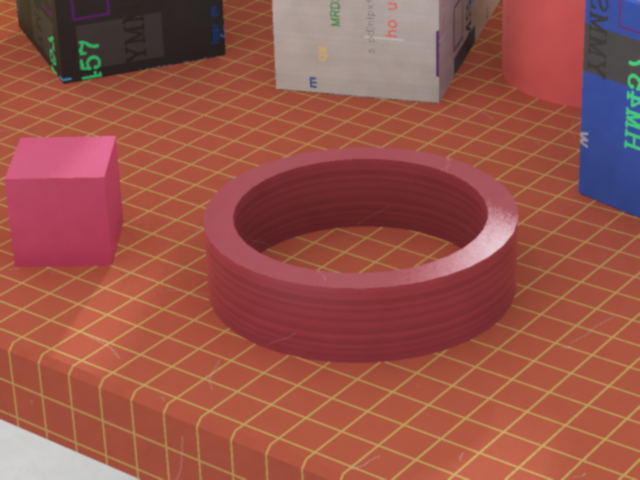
Out of the cube at (64, 201) and the surface at (568, 105), closest to the camera is the cube at (64, 201).
Straight-line distance, the surface at (538, 332) to the cube at (64, 201): 15.0 centimeters.
Of the surface at (323, 292) and the surface at (137, 235), the lower depth value goes to the surface at (323, 292).
